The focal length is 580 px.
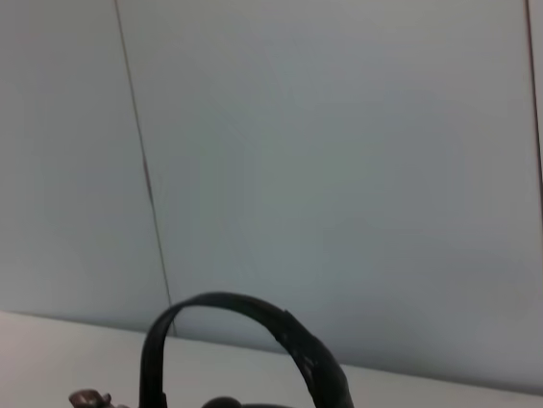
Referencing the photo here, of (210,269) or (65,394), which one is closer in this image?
(65,394)

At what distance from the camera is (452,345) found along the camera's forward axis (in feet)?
1.588

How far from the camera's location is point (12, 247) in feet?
2.649

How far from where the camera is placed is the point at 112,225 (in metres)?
0.687

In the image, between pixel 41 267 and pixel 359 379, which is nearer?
pixel 359 379

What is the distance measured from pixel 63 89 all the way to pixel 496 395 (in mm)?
546

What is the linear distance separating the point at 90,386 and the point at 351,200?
1.000ft

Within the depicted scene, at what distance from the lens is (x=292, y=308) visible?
1.863ft

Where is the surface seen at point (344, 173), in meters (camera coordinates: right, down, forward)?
(0.063, -0.026, 0.501)

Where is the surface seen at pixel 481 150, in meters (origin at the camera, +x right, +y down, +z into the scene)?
(0.155, -0.039, 0.433)

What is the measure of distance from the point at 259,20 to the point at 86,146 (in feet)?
0.918

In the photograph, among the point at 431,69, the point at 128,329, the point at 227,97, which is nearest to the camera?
the point at 431,69

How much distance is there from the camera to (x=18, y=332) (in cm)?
75.4

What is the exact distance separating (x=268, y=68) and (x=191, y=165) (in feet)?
0.450

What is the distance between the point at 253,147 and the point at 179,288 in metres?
0.198

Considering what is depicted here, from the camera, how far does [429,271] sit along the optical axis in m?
0.480

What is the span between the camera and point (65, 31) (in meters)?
0.652

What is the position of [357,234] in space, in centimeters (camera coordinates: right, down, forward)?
(7.5, 2.6, 50.8)

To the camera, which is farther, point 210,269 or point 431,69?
point 210,269

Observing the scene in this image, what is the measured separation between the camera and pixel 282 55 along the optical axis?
509 mm

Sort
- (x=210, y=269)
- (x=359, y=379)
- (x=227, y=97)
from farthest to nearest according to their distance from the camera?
(x=210, y=269)
(x=227, y=97)
(x=359, y=379)

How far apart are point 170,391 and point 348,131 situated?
0.278 m

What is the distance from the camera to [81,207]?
2.329 feet
